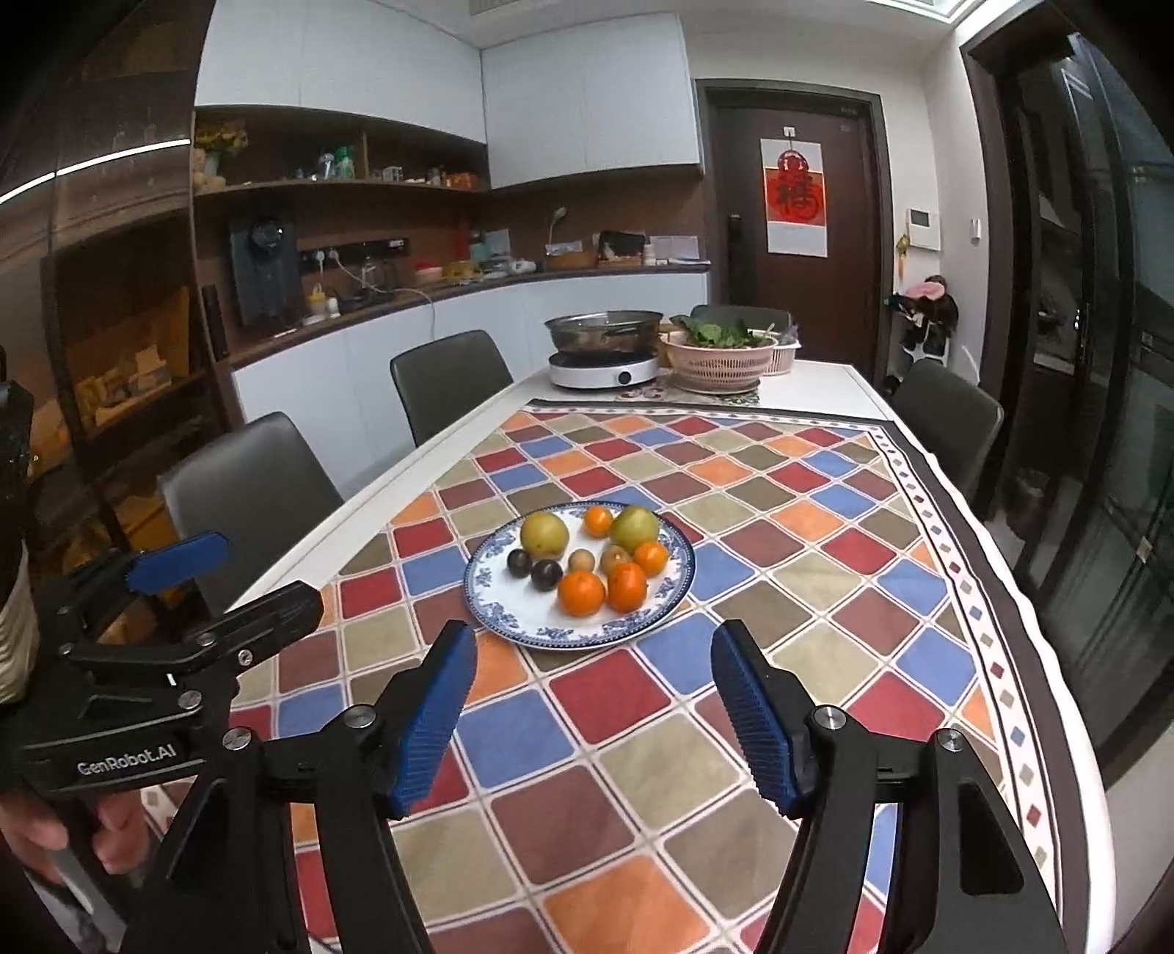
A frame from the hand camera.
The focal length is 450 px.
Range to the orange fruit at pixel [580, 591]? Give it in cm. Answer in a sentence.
The camera is separated from the orange fruit at pixel [580, 591] by 36.4 centimeters.
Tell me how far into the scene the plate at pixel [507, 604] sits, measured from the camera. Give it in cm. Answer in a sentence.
The plate at pixel [507, 604] lies at roughly 39.0 centimeters from the camera.
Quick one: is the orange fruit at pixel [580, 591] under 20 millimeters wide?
no
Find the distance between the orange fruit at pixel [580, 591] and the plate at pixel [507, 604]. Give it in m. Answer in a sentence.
The Euclidean distance from the orange fruit at pixel [580, 591] to the plate at pixel [507, 604] measures 0.073 meters.
